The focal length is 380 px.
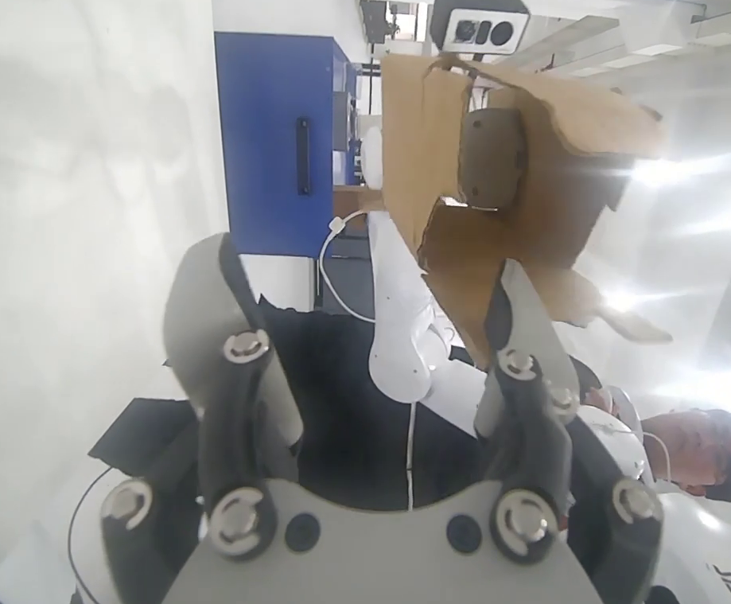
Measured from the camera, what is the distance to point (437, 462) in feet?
2.509

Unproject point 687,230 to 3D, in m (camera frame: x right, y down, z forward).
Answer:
(3.954, -0.858, 4.280)

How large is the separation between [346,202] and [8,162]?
0.618 metres

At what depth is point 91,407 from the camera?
1.104ft

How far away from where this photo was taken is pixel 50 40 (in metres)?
0.248

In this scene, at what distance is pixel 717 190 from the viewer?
3.880m

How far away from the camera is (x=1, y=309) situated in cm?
24.2

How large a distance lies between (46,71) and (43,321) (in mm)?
176

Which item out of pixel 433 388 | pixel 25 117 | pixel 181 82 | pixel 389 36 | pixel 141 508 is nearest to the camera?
pixel 141 508

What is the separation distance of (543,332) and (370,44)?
25.794ft

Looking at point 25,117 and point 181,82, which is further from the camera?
point 181,82

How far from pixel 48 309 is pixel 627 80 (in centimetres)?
678.7

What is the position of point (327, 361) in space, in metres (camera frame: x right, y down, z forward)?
(-0.082, 0.129, 0.848)

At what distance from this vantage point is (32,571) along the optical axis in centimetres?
67.2

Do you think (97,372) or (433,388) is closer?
(97,372)

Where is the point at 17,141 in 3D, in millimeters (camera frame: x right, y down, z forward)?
(-227, -103, 238)

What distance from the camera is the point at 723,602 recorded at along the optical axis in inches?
10.03

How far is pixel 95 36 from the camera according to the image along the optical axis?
28.9 centimetres

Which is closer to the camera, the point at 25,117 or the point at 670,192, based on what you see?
the point at 25,117

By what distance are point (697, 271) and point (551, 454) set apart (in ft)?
19.183

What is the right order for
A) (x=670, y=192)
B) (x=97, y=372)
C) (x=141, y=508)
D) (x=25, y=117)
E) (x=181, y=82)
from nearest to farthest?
(x=141, y=508)
(x=25, y=117)
(x=97, y=372)
(x=181, y=82)
(x=670, y=192)

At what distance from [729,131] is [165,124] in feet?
18.293

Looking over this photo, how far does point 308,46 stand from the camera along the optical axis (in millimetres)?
603
